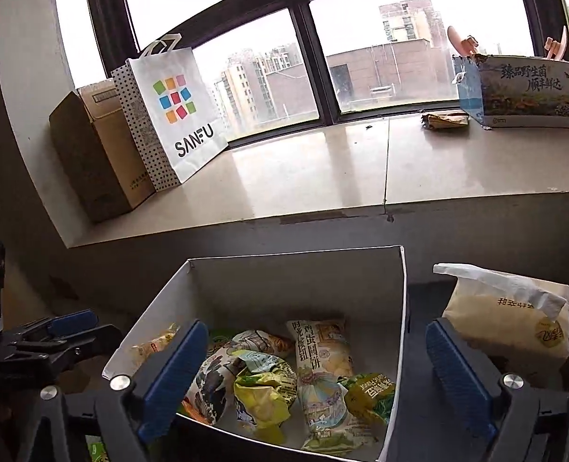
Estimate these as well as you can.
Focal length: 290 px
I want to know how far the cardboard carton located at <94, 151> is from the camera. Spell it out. Sixty-five centimetres
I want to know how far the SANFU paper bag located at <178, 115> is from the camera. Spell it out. Seventy-eight centimetres
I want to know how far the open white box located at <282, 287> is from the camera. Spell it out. Thirty-five centimetres
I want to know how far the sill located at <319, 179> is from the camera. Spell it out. Forty-six centimetres
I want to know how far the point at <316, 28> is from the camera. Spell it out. Seventy centimetres
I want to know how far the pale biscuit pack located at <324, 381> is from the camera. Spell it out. Twenty-five centimetres
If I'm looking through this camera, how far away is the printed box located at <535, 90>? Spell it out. Thirty-seven centimetres
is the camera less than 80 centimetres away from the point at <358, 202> Yes
